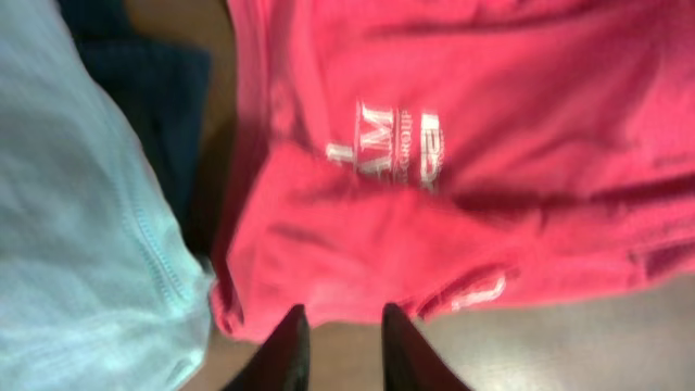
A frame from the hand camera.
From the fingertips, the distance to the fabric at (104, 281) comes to 11.3 centimetres.
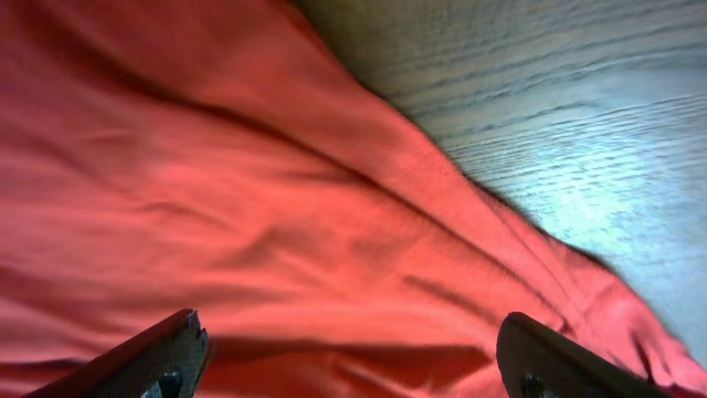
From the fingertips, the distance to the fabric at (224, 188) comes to 8.1 centimetres.
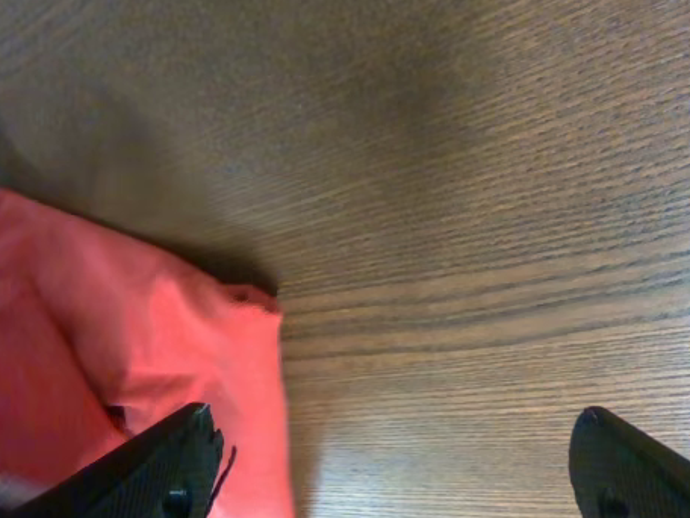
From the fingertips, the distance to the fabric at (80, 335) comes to 18.5 centimetres.
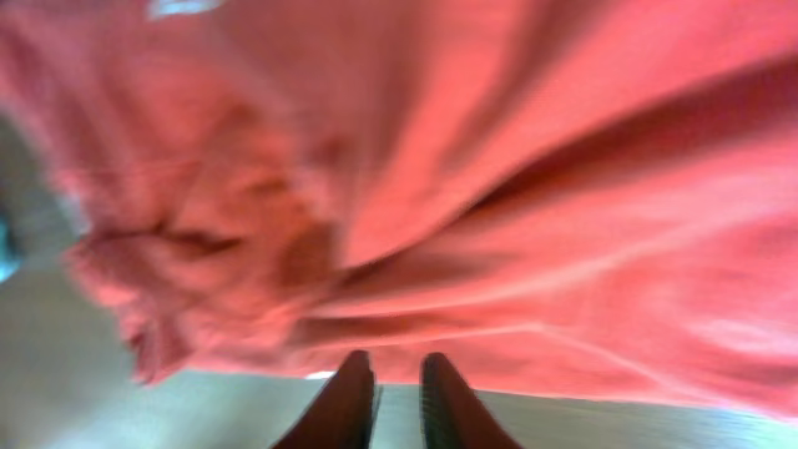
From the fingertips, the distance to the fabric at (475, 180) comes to 8.3 centimetres.
